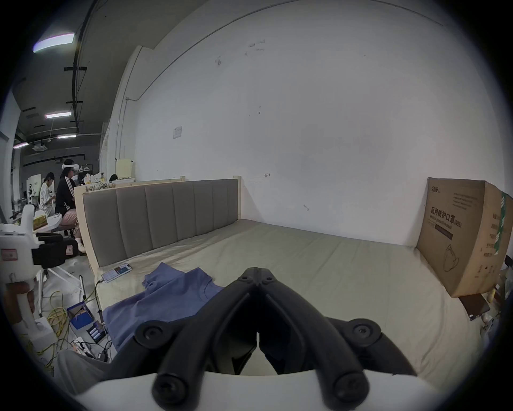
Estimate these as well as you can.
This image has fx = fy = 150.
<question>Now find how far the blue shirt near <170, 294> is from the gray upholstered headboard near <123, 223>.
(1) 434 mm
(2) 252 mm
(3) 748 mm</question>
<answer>(1)</answer>
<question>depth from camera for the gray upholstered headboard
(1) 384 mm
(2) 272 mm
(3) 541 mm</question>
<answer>(3)</answer>
